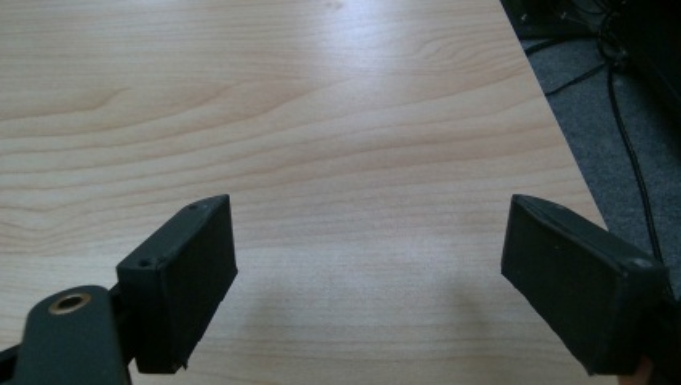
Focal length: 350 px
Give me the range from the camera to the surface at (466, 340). 10.7cm
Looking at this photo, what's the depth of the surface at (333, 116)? 15.5cm
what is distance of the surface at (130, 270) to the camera 6.1cm
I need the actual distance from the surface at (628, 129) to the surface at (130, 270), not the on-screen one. 130.8cm
